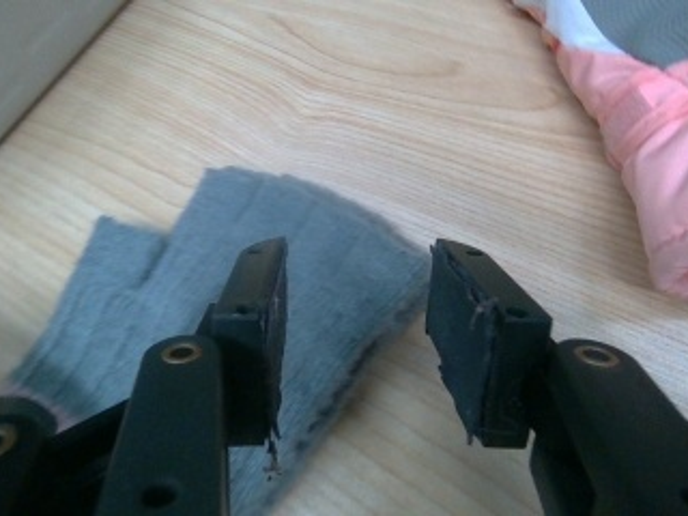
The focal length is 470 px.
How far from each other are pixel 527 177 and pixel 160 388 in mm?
149

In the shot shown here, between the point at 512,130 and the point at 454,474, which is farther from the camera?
the point at 512,130

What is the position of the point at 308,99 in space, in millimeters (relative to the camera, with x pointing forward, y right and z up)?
(201, -16, 68)

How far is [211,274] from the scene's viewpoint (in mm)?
154

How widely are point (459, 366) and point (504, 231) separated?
8.7 centimetres

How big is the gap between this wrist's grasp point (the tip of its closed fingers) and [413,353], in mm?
47

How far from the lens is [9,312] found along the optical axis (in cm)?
17.7

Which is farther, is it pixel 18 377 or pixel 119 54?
pixel 119 54

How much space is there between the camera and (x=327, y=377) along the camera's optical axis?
137mm

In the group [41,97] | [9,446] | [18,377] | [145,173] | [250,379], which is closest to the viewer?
[9,446]

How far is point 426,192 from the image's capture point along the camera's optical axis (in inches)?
6.85

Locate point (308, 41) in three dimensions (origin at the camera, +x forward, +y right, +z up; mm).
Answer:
(215, -17, 100)

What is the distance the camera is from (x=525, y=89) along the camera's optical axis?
18.6 centimetres

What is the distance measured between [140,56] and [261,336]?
21.2cm

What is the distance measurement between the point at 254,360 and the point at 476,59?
17.2 cm

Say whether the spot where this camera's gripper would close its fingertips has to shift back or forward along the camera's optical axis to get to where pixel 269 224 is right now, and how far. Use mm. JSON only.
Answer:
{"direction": "forward", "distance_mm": 50}

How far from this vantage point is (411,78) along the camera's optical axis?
19.7 centimetres

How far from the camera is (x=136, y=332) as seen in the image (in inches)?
5.86

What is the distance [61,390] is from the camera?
15.5cm

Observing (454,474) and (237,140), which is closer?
(454,474)

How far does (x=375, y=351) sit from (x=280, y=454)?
0.138ft

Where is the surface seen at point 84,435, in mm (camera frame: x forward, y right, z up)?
(59, -34, -23)

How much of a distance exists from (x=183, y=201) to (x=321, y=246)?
2.74 inches

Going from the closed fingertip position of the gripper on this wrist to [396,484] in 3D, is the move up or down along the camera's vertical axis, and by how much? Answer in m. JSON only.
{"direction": "down", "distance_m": 0.057}

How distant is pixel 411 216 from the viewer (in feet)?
0.560

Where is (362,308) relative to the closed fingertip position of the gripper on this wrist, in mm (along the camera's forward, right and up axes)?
(28, 4, -7)

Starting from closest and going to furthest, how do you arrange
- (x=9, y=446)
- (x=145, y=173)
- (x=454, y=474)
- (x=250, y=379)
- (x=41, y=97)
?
(x=9, y=446) → (x=250, y=379) → (x=454, y=474) → (x=145, y=173) → (x=41, y=97)
